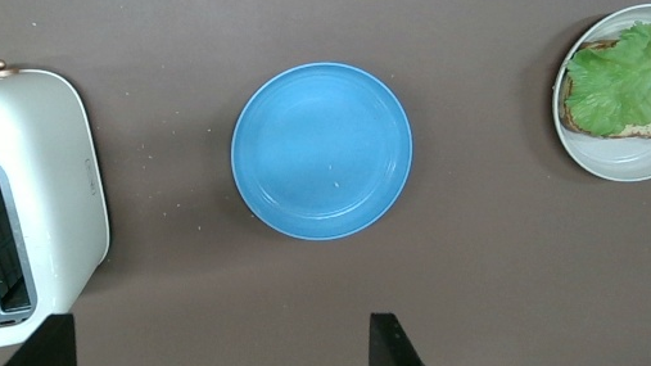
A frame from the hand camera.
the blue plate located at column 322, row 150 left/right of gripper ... right
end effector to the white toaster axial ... 261 mm
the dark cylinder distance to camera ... not in the image
